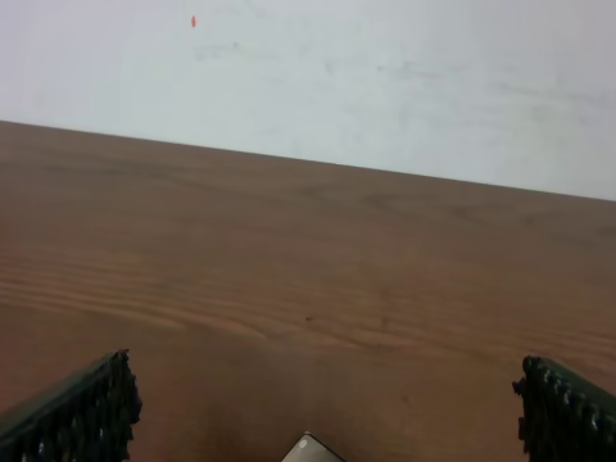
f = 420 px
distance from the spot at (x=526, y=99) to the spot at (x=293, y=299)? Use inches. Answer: Close to 17.2 inches.
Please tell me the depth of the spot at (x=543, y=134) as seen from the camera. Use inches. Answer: 22.5 inches or so.
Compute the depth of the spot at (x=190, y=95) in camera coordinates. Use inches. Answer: It's 23.2 inches away.
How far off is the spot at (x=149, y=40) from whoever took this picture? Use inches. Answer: Roughly 22.0 inches from the viewpoint.
